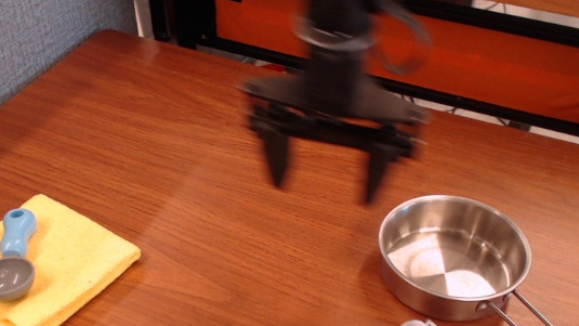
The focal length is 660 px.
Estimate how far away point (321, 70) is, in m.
0.334
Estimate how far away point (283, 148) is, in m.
0.387
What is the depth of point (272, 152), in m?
0.382
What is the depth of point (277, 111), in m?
0.371
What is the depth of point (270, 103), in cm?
37.3
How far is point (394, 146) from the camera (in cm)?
35.4
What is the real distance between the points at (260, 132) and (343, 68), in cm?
6.5
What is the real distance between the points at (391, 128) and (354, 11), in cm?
7.6
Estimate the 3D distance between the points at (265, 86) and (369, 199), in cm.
9.0
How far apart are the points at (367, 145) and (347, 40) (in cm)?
7.2
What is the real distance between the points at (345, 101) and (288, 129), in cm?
4.5
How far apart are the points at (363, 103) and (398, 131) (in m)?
0.025
